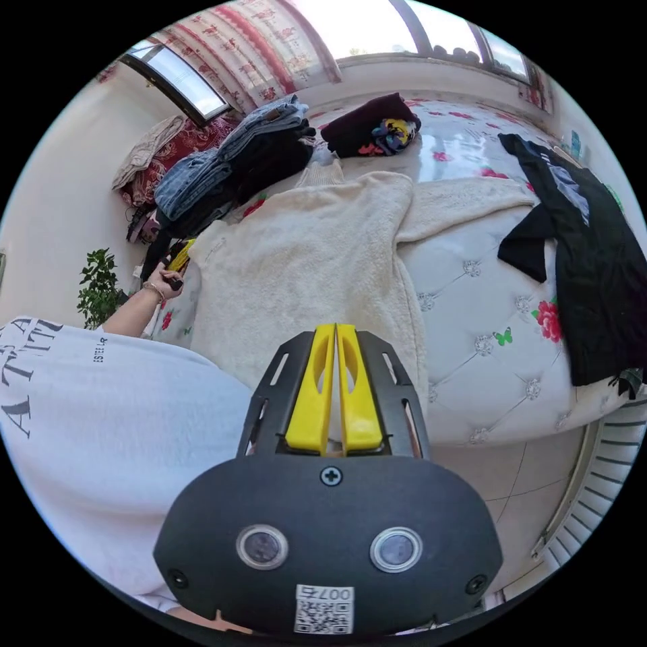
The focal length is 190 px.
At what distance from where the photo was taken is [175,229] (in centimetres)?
56.4

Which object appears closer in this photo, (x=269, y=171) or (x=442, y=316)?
(x=442, y=316)

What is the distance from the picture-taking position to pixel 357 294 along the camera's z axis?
300mm

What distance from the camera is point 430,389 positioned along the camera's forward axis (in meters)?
0.230

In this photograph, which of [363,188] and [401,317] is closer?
[401,317]

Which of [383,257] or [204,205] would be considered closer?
[383,257]

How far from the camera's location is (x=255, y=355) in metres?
0.345

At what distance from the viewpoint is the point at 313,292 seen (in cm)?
33.9

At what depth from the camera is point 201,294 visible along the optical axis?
492 millimetres

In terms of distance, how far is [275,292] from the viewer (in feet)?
1.204

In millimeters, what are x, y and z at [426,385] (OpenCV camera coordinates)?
(148, 77, 234)

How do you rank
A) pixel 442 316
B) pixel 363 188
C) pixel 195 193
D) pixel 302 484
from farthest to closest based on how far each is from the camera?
1. pixel 195 193
2. pixel 363 188
3. pixel 442 316
4. pixel 302 484

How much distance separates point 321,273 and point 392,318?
153 mm

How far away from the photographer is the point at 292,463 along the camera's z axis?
0.156 ft

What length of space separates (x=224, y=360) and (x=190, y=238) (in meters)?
0.738

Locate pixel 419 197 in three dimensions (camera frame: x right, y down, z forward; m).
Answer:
(0.220, -0.294, 0.328)

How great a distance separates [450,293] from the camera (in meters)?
0.257

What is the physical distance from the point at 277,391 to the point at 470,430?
282mm

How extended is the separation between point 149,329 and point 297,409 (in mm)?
902

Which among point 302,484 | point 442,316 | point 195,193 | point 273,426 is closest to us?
point 302,484

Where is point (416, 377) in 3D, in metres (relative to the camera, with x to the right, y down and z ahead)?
(0.135, 0.066, 0.242)

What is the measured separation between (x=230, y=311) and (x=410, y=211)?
0.449 meters

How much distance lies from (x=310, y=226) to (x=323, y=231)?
45mm
